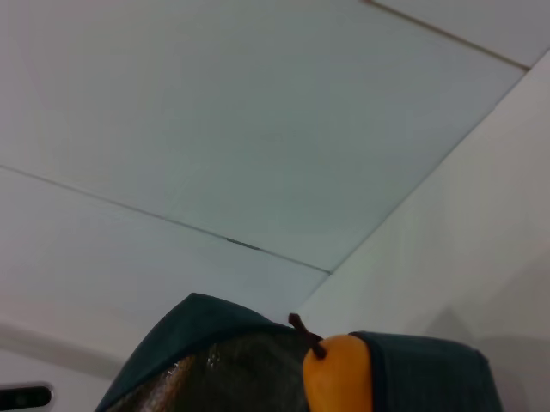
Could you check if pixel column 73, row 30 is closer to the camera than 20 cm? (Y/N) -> N.
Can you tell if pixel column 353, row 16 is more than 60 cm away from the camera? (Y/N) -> N.
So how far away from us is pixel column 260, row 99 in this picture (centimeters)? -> Around 45.1 cm.
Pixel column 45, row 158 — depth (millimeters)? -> Around 577 mm.
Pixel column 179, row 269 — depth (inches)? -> Around 28.7 in.
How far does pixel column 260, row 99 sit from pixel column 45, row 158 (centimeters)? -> Around 27.4 cm.
